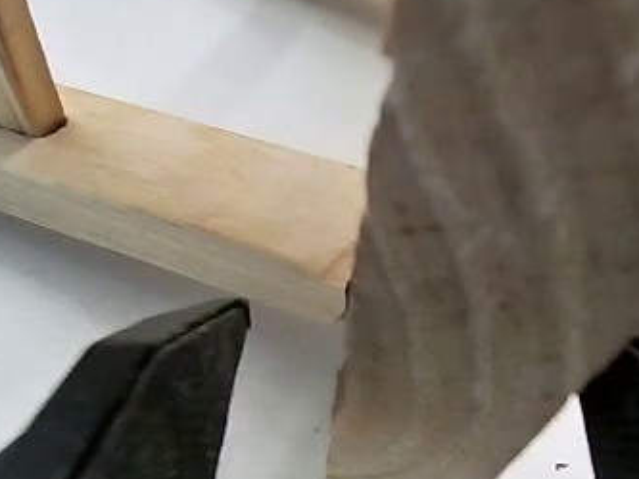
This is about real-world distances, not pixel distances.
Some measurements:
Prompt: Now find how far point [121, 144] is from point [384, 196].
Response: ~9.6 cm

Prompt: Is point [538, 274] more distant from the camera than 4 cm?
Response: Yes

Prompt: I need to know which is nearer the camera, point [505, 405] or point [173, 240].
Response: Point [505, 405]

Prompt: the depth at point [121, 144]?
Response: ~14.2 cm

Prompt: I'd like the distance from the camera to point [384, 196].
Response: ~6.4 cm

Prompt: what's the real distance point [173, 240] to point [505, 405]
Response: ~7.8 cm

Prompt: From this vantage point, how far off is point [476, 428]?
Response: ~7.8 cm

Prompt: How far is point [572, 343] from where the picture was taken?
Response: ~6.4 cm

